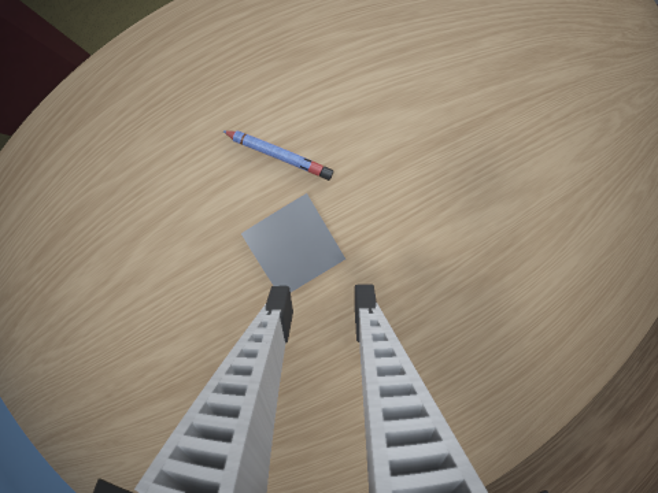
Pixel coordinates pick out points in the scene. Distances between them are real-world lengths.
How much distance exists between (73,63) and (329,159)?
1266mm

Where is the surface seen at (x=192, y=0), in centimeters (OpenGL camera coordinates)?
(-13.5, 23.3, -19.8)

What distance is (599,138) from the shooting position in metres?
0.250

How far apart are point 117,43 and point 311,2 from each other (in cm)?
19.4

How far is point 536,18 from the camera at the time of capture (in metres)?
0.227

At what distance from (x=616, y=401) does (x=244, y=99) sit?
2.331 ft

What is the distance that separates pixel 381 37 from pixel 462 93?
0.089 metres

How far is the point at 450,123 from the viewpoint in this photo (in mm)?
232

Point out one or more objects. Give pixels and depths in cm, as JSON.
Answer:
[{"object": "pen", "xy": [281, 154], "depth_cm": 21.5}, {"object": "tile", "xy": [294, 244], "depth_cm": 22.6}]

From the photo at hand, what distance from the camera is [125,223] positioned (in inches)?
8.53

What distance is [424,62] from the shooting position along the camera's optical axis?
22.5 cm

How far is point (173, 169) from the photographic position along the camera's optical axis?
21.7 cm

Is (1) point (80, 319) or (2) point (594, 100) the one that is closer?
(1) point (80, 319)

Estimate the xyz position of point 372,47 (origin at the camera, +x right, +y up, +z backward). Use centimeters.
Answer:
(3.5, 17.3, -21.9)

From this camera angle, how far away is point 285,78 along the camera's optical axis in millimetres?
217

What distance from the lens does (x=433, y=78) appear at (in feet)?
0.744

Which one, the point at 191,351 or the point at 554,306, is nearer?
the point at 191,351
